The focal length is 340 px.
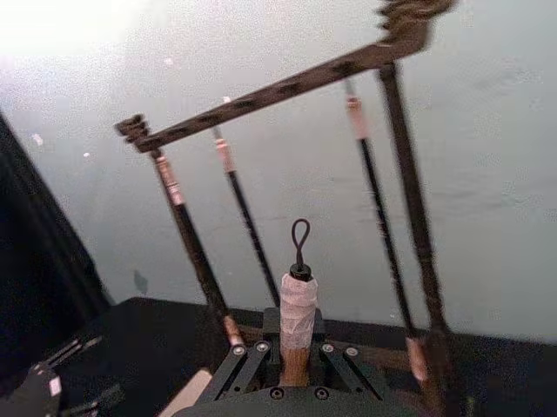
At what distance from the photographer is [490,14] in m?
0.285

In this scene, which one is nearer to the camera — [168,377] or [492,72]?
[492,72]

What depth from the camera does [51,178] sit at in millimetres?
863

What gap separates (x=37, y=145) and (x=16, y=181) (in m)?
0.114

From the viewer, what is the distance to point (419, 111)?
346 mm

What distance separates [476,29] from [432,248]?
0.205 m

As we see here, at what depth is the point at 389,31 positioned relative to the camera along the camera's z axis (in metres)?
0.188

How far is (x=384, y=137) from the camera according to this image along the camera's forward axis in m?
0.376

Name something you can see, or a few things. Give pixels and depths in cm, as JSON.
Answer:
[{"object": "brush", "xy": [298, 300], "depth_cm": 12.2}]

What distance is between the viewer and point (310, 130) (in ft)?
1.379

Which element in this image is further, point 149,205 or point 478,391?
point 149,205

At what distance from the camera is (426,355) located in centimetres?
25.5

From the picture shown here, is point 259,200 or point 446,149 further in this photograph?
point 259,200

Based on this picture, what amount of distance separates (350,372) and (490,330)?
1.205 ft

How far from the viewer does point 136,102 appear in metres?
0.570

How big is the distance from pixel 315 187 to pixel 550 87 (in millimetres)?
255

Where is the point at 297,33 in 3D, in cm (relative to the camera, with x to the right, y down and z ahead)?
(2.3, -19.6, 37.9)

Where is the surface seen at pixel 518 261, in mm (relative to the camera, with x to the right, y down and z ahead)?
(251, 54, 353)
